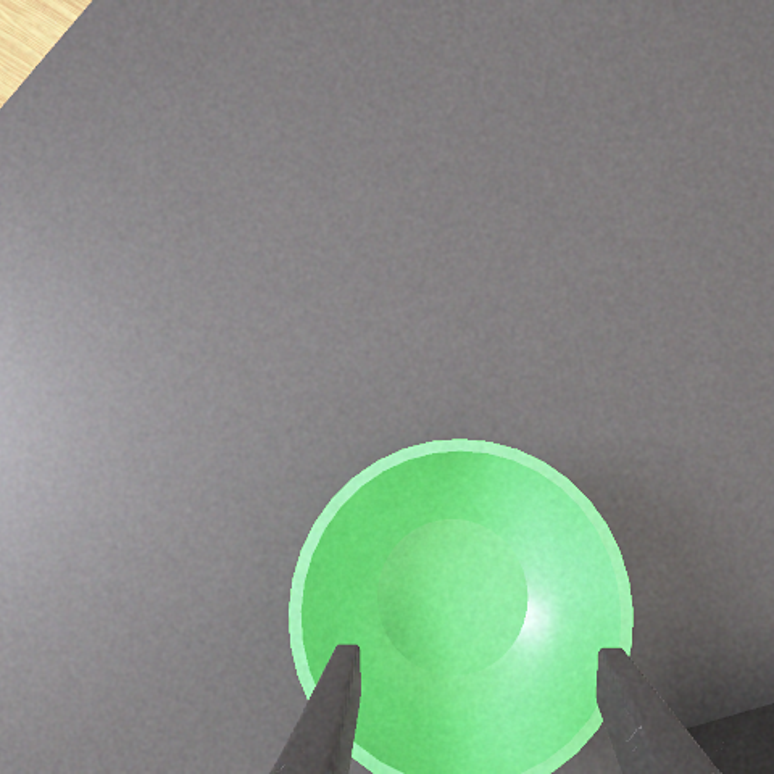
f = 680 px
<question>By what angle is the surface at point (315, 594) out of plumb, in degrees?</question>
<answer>18</answer>
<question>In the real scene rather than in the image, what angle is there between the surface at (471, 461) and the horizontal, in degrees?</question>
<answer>73</answer>
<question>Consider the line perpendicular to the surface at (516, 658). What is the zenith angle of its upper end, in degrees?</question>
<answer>37</answer>
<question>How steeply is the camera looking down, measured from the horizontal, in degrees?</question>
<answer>80</answer>
